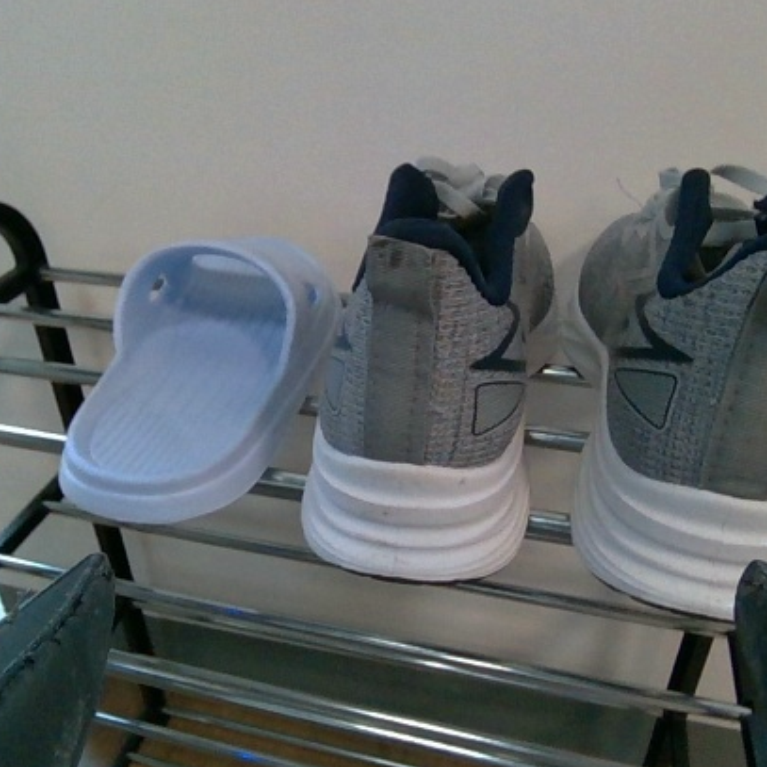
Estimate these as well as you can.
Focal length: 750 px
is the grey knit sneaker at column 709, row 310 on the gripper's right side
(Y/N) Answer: Y
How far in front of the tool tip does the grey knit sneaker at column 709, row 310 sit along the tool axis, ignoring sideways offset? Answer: about 117 millimeters
